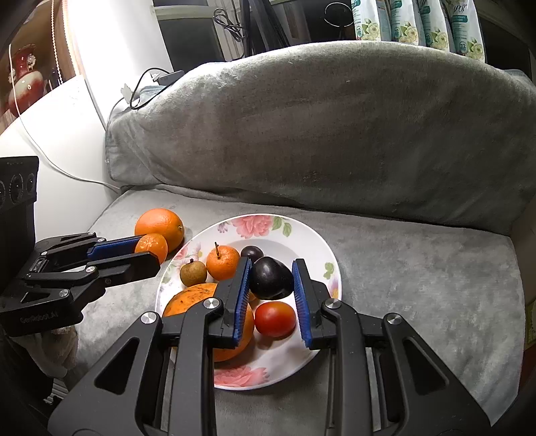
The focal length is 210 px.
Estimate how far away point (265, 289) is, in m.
0.10
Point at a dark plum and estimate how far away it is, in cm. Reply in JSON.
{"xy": [270, 277], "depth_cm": 10.6}
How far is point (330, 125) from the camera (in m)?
0.19
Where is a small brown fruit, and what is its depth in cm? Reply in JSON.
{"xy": [193, 272], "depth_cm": 18.8}
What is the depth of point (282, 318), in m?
0.14
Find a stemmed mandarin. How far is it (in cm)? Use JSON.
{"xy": [223, 262], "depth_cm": 19.4}
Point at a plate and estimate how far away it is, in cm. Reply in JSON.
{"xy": [295, 356], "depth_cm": 12.1}
